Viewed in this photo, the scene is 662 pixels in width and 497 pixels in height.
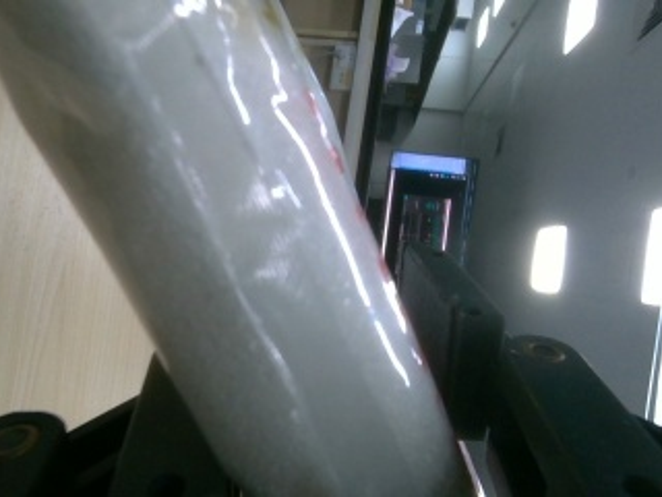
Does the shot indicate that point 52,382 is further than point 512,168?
No

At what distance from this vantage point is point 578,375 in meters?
0.070

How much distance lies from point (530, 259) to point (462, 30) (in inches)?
74.45

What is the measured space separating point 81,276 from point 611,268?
2.971 metres

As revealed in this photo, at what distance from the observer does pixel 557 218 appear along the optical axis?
10.255ft

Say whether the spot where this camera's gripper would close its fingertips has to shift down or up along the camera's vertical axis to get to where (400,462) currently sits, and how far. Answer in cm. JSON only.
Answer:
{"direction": "down", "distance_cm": 2.2}

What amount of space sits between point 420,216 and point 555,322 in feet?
3.848

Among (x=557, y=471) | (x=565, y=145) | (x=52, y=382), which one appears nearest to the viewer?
(x=557, y=471)

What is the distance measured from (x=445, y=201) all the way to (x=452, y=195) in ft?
0.254

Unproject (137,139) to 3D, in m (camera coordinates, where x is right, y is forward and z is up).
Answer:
(-0.022, 0.049, 0.012)

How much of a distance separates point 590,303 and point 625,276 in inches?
12.23

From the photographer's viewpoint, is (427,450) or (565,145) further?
(565,145)

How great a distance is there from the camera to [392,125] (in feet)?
12.264

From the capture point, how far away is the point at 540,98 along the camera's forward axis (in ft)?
10.872

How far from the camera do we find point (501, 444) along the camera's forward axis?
0.228 ft

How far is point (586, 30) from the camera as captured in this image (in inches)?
114.06

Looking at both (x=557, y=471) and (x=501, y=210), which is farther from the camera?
(x=501, y=210)

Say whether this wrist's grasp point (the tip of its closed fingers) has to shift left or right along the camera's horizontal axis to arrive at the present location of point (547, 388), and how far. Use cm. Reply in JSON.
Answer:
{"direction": "right", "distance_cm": 3.0}

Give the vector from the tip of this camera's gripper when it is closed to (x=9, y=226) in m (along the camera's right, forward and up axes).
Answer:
(-0.167, 0.107, 0.018)

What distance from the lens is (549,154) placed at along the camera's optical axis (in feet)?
10.574

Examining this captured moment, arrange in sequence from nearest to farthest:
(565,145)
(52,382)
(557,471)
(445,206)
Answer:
(557,471) → (52,382) → (565,145) → (445,206)

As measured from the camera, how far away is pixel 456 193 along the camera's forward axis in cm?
360.3

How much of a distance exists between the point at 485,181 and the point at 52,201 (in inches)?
158.78

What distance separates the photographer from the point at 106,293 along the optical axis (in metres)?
0.320

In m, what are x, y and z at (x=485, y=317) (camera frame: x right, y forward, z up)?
(0.025, 0.075, -0.011)

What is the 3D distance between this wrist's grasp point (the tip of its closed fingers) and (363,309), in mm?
52

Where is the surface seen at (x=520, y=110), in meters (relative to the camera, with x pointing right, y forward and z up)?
(1.442, 3.549, 1.054)
